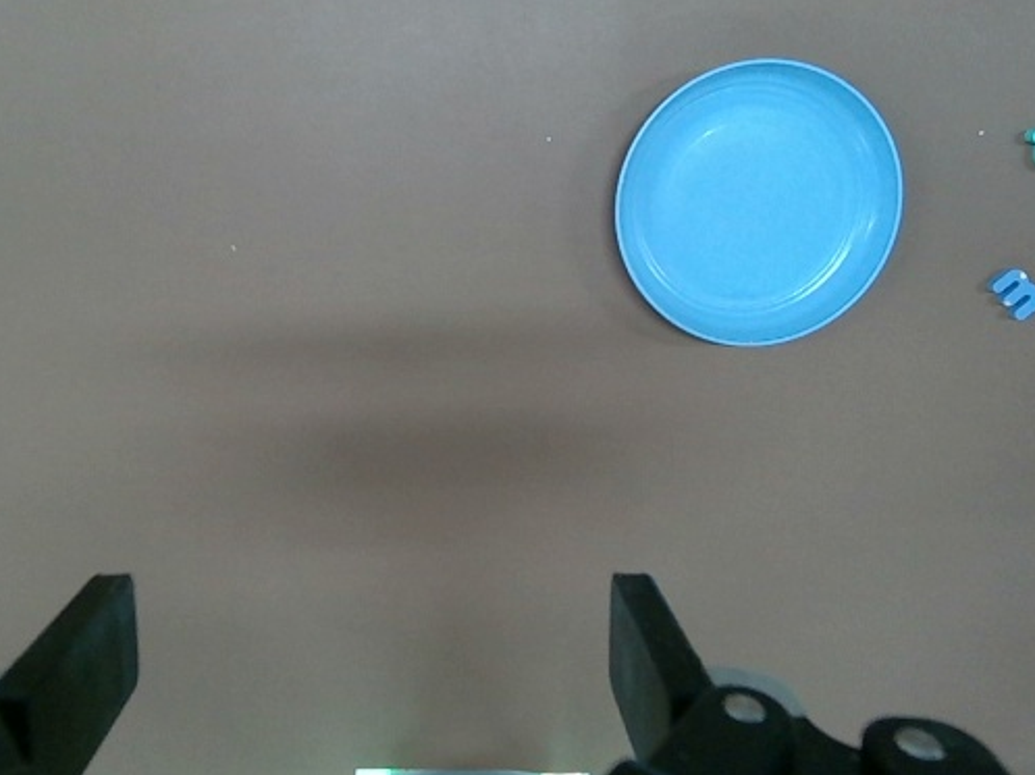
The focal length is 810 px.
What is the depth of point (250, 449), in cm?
60.9
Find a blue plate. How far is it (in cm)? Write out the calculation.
Pixel: (759, 183)
Endpoints: (616, 201), (900, 201)
Size in pixels = 900 - 616 = 284 px
True size: about 19.4 cm
Distance from the camera = focal length * true size / size in pixels = 810 * 19.4 / 284 = 55.3 cm
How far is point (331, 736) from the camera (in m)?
0.65
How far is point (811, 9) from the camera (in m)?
0.55
